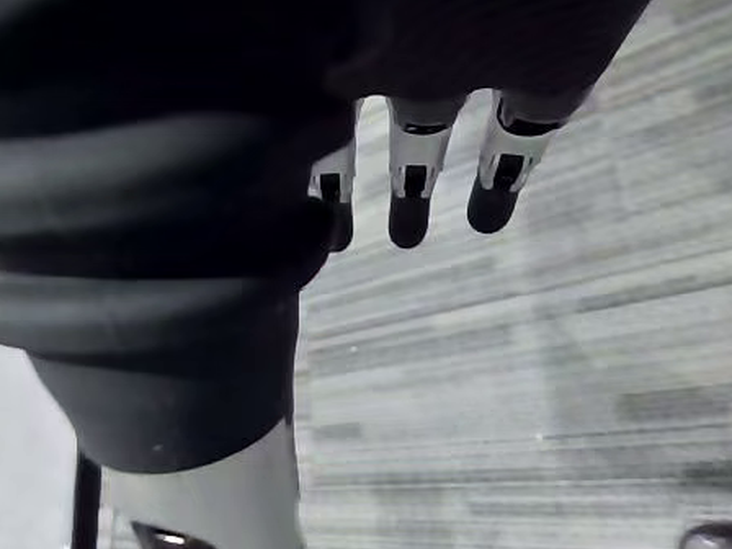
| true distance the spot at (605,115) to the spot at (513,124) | 25.3 inches |
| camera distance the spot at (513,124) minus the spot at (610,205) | -20.6 inches |
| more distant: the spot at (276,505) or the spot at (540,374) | The spot at (540,374) |
